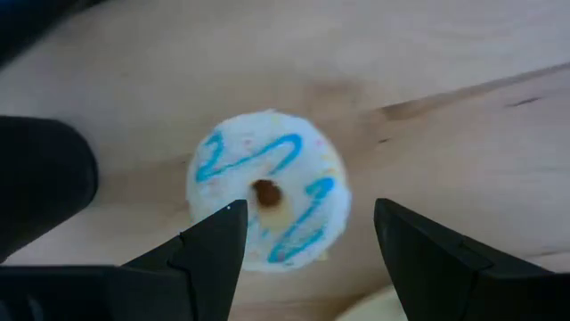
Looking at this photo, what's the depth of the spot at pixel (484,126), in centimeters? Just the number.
13.7
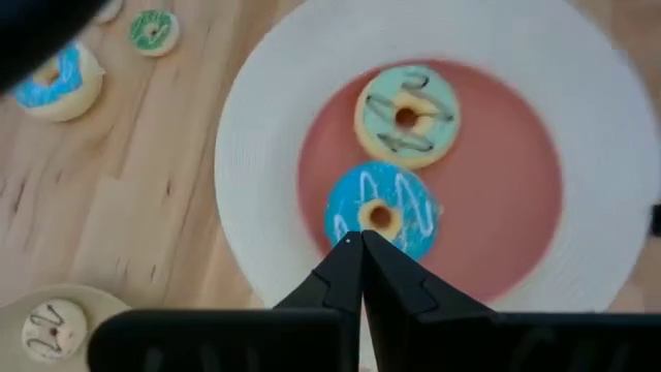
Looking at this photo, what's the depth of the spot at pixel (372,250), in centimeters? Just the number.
8.9
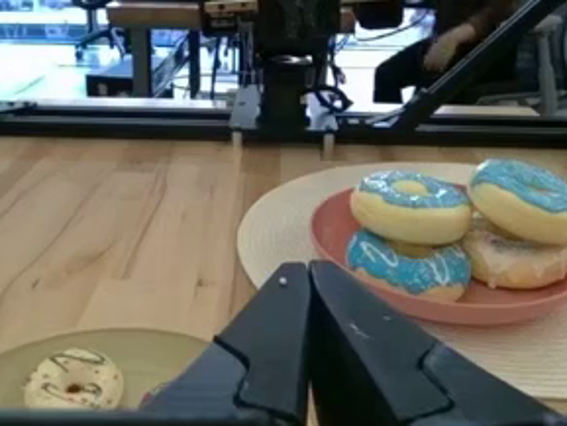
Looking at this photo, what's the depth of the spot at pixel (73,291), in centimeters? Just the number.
44.3
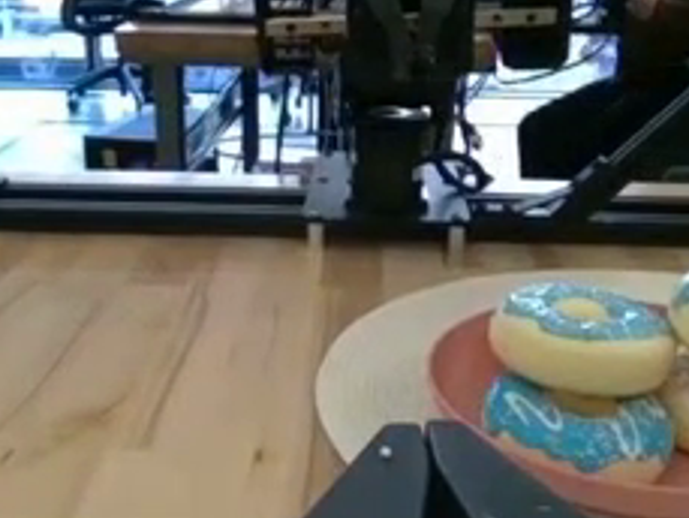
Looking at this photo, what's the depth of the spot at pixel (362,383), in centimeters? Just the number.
52.1
